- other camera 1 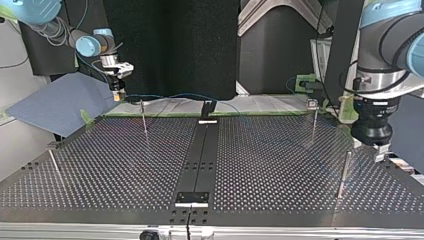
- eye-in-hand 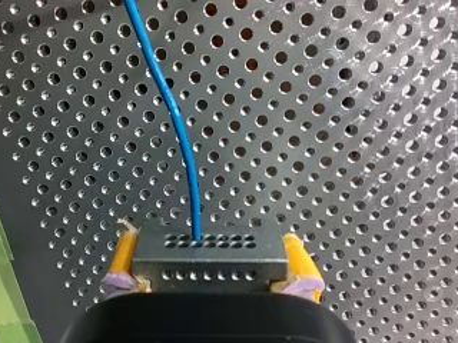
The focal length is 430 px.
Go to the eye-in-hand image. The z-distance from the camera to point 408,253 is 0.35 m.
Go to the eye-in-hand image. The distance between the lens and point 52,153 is 0.33 m.
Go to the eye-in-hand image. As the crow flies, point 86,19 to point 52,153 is 0.10 m.
